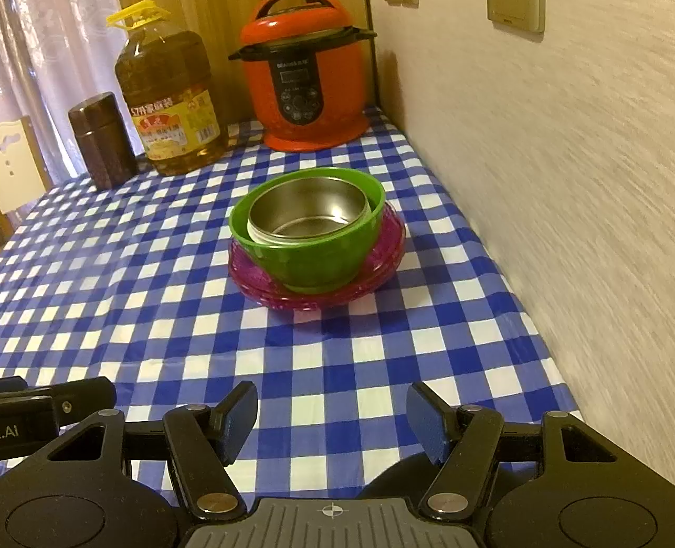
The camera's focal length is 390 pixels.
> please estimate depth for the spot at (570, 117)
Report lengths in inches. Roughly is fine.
9 inches
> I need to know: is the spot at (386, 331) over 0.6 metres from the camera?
no
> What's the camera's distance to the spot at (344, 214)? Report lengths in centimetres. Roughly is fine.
41 centimetres
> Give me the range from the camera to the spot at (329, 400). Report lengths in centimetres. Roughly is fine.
32 centimetres
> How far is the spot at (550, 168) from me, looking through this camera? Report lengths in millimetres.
280 millimetres
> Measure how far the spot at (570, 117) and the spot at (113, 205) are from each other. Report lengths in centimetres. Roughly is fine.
74 centimetres
